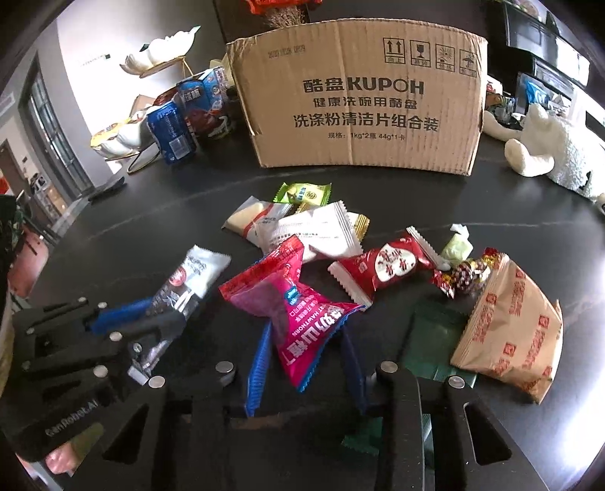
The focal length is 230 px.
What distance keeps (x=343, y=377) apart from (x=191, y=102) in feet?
1.45

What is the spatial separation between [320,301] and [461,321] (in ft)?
0.28

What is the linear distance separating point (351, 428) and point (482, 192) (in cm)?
23.3

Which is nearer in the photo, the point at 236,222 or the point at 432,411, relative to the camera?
the point at 432,411

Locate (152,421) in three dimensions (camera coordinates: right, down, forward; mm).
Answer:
(-46, 48, 45)

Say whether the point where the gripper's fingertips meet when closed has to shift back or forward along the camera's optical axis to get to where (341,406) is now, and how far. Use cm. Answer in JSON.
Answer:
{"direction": "back", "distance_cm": 2.7}

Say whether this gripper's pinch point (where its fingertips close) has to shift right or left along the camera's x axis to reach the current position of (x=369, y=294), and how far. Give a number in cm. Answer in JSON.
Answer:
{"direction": "right", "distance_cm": 3.5}

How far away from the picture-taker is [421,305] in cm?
12.8

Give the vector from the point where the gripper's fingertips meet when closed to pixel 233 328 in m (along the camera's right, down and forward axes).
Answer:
(-0.047, 0.008, 0.011)

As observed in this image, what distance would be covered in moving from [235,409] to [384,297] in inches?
4.18

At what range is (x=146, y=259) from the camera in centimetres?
20.0

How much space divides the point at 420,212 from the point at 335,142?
0.335ft

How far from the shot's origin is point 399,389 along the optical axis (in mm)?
64

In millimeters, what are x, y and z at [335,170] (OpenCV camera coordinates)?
(30, -93, 228)

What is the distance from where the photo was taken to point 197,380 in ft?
0.22

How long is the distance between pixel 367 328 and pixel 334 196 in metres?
0.12

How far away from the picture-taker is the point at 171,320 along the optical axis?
0.387 ft

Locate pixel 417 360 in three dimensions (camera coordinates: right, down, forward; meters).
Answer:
(0.057, 0.052, 0.102)

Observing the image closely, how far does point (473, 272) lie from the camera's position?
0.370 ft

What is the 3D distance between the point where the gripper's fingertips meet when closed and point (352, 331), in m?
0.03

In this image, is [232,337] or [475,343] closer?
[475,343]

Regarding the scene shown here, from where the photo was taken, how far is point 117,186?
1.206 feet

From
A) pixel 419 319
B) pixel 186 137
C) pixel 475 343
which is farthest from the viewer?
pixel 186 137

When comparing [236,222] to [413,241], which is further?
[236,222]

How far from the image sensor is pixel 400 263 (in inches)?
5.05

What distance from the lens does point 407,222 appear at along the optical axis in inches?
6.66

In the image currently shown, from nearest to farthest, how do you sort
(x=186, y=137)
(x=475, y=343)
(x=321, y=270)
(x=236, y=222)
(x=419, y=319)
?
(x=475, y=343), (x=419, y=319), (x=321, y=270), (x=236, y=222), (x=186, y=137)
